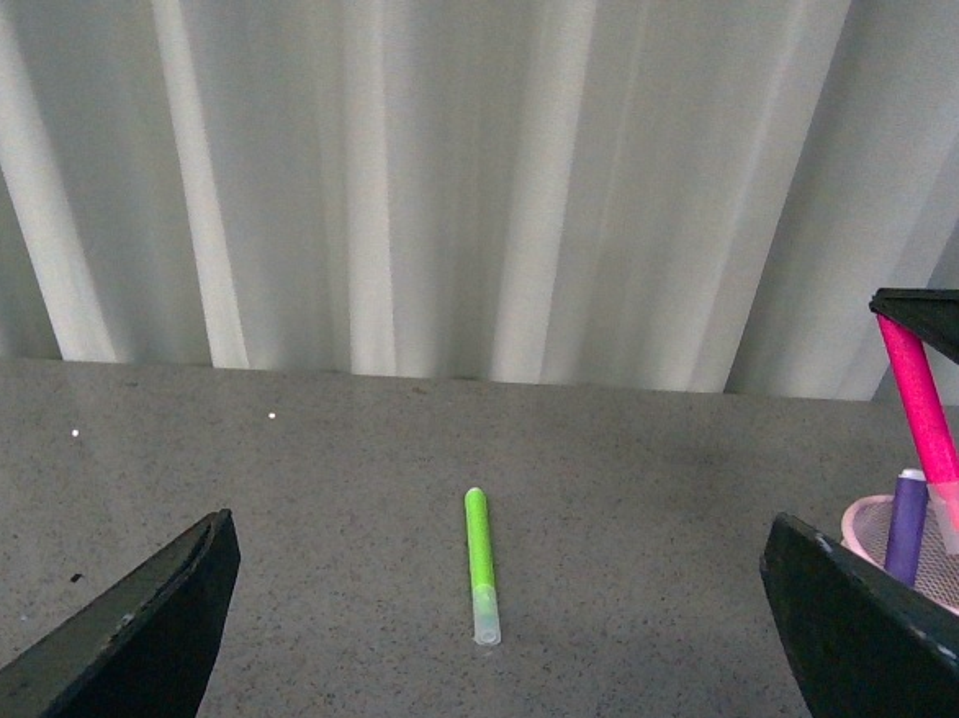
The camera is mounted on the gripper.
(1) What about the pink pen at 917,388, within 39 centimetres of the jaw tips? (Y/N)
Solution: Y.
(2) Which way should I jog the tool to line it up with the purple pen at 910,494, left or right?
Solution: Right.
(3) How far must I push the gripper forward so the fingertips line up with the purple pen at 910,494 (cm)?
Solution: 21 centimetres.
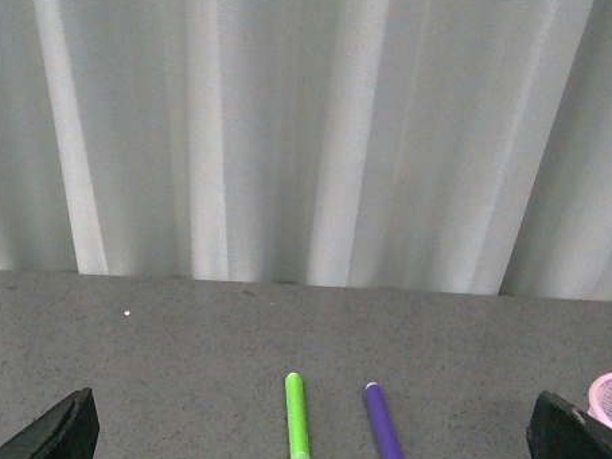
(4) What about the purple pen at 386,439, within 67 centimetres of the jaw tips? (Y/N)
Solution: Y.
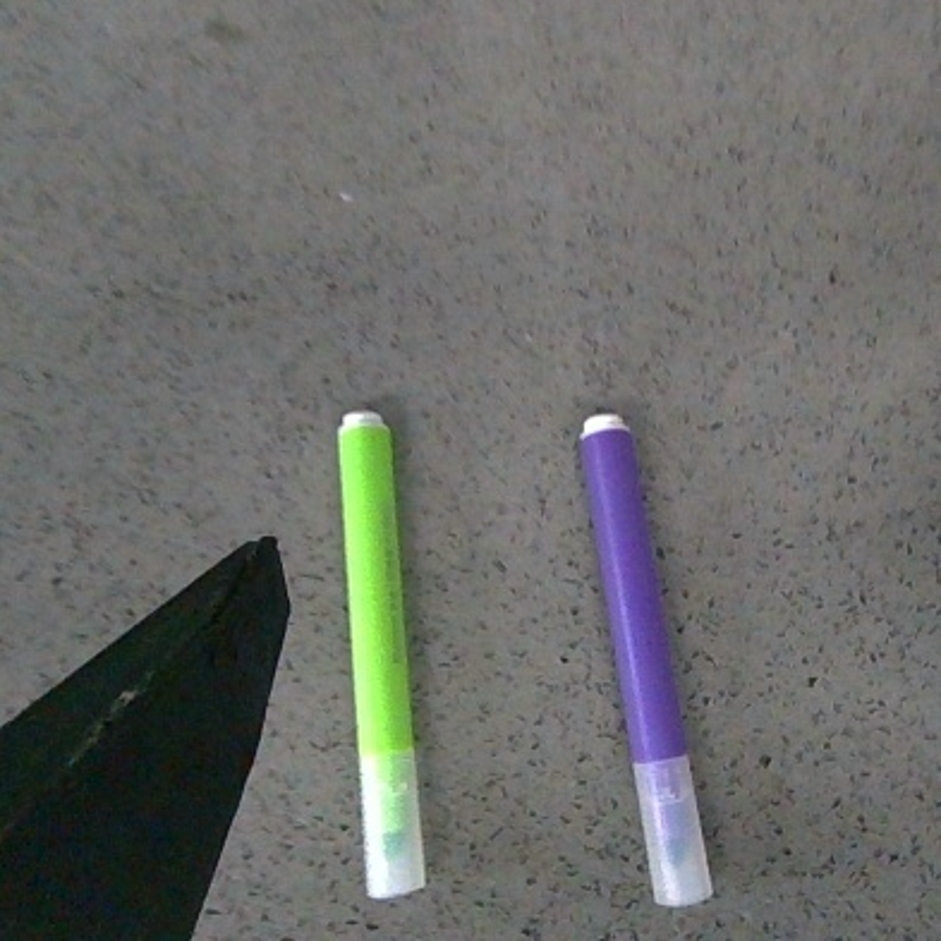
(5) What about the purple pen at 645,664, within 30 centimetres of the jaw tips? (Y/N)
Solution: Y.
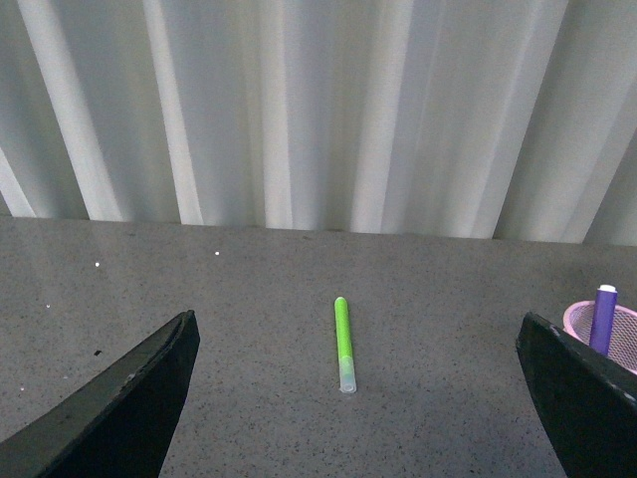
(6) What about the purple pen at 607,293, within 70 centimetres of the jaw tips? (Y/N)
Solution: Y.
